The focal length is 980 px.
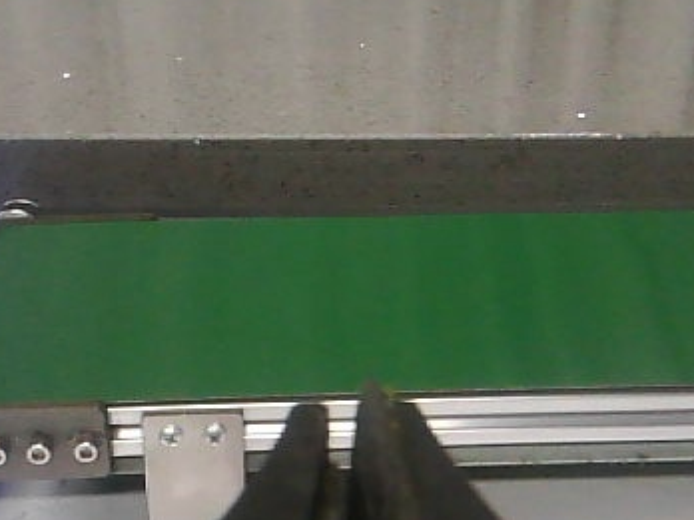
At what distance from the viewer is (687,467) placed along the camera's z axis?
1.338 feet

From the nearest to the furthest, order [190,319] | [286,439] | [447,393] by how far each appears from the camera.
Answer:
[286,439] < [447,393] < [190,319]

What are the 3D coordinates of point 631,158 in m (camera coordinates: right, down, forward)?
(0.149, -0.053, 0.511)

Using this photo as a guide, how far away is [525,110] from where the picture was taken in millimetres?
543

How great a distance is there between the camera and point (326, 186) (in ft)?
1.676

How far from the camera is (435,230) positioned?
454mm

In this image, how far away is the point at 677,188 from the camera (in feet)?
1.705

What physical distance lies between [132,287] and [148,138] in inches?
4.66

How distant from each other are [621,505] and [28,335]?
239 millimetres

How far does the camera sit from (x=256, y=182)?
50.8cm

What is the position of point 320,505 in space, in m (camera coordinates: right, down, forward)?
(-0.003, 0.024, 0.098)

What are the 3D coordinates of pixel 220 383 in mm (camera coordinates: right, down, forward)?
(-44, 43, 340)

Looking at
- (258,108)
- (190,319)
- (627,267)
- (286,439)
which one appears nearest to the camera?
(286,439)

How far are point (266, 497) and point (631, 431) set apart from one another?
27.3cm

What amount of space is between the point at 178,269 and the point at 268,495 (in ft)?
1.077

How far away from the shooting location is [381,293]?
39.9 cm

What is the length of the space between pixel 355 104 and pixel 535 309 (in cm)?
20.5

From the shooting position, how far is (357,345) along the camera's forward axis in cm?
36.3

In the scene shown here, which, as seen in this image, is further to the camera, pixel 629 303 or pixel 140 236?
pixel 140 236

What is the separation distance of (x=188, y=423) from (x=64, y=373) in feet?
0.165

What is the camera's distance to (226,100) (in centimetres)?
55.2

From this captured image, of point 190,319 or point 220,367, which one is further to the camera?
point 190,319

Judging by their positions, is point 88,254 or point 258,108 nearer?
point 88,254
